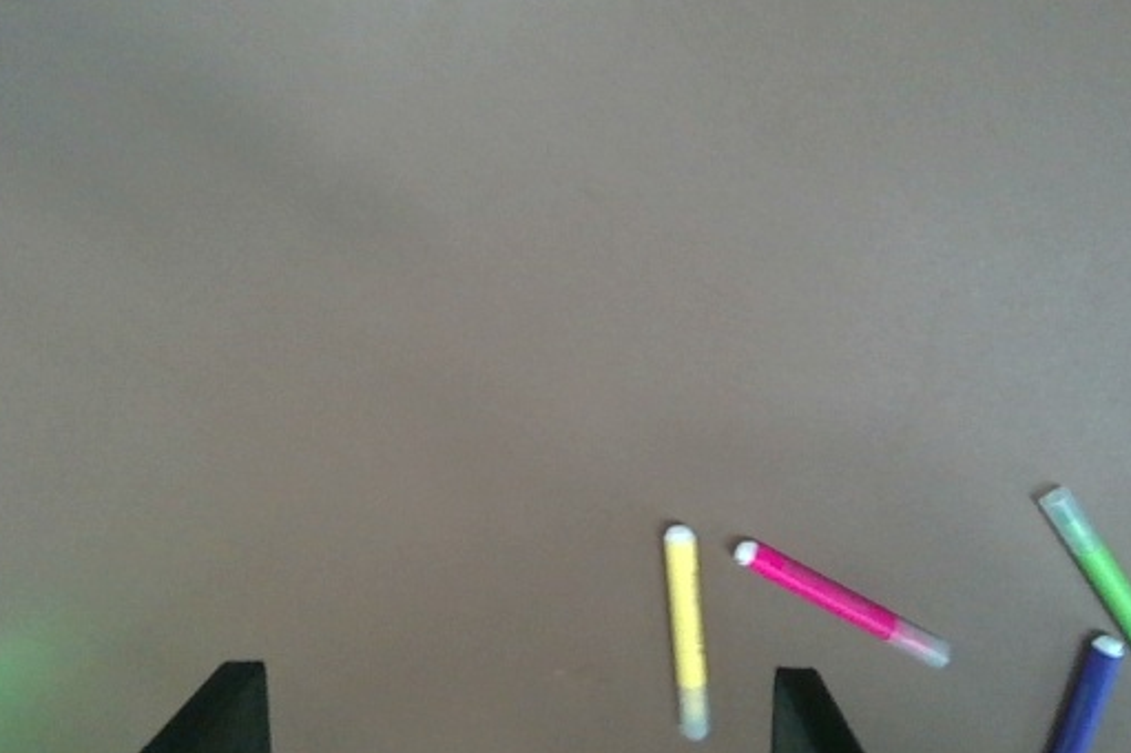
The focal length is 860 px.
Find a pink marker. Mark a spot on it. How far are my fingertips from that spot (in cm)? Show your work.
Where the fingertips would meet: pixel (521, 717), depth ≈ 16.4 cm
Pink marker: pixel (773, 565), depth ≈ 47.3 cm
Forward = object depth - fingertip depth = 47.3 - 16.4 = 30.9 cm
Right of the fingertips ≈ 12.0 cm
Down from the fingertips ≈ 3.3 cm
Distance = √(forward² + right² + down²) = √(30.9² + 12.0² + 3.3²) = 33.3 cm
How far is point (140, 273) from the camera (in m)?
0.470
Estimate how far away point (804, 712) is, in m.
0.132
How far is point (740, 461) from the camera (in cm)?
46.5
